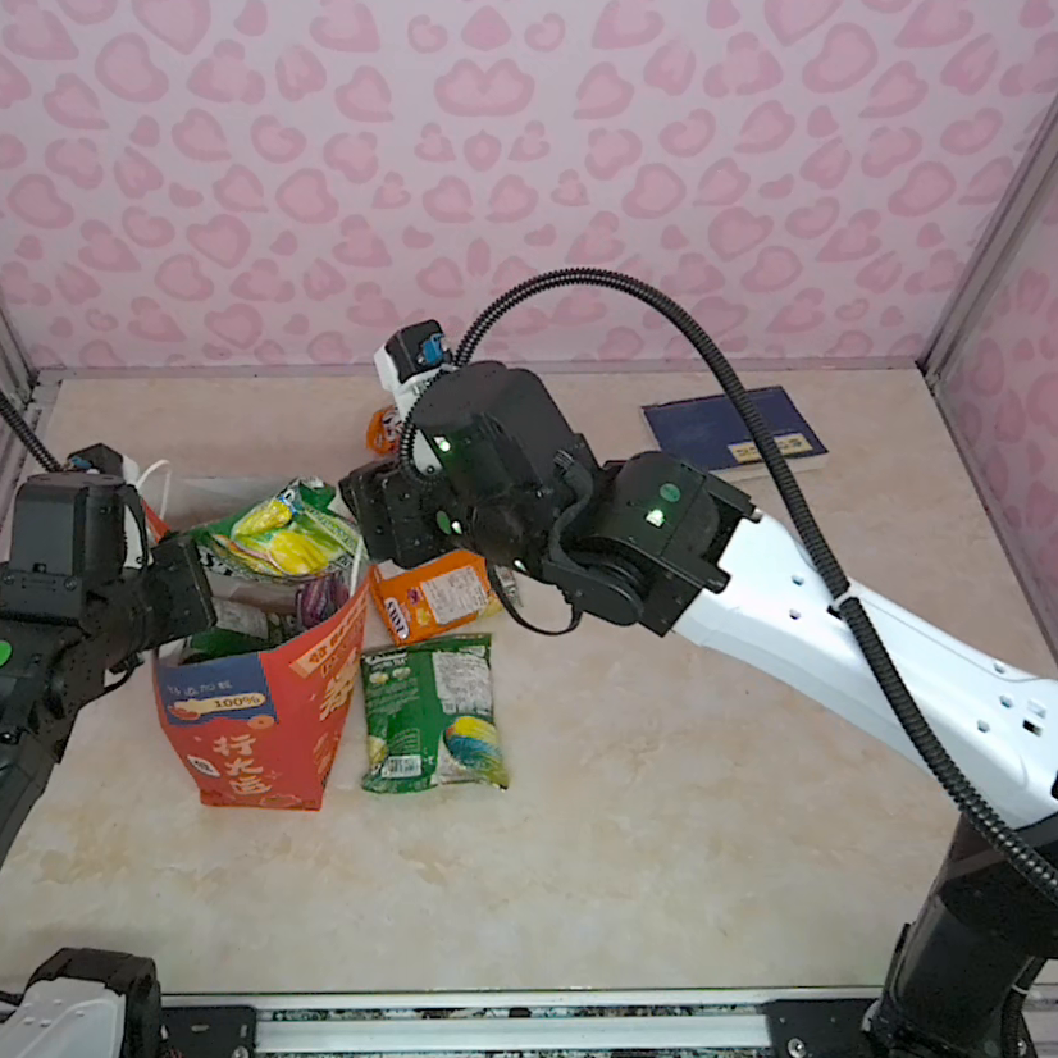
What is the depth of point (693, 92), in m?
0.992
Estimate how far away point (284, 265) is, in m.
1.139
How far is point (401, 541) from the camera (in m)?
0.602
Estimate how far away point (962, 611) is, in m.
1.017
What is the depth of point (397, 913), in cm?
82.0
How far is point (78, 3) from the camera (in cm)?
90.6
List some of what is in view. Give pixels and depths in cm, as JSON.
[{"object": "large green snack packet", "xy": [429, 706], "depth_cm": 90.0}, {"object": "aluminium base rail", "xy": [536, 1041], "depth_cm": 76.1}]
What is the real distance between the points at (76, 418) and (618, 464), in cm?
86.2
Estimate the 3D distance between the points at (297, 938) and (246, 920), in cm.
4.7
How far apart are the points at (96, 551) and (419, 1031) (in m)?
0.495
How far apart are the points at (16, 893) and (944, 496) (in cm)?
105.2
